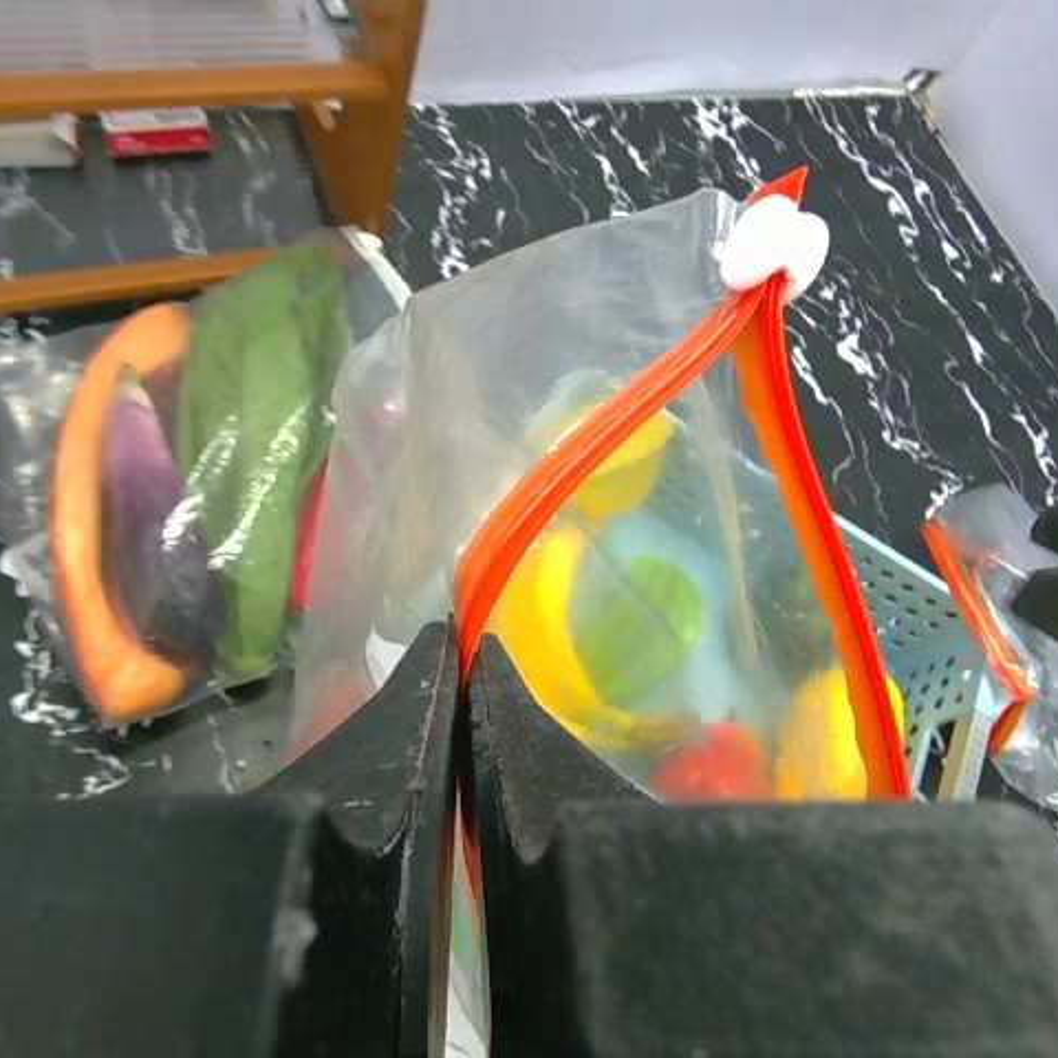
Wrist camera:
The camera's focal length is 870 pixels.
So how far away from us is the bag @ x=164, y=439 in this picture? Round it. 46 cm
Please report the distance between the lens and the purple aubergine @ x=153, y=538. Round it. 42 cm
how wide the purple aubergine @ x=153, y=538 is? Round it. 5 cm
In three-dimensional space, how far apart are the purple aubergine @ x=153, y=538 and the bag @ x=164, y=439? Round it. 6 cm
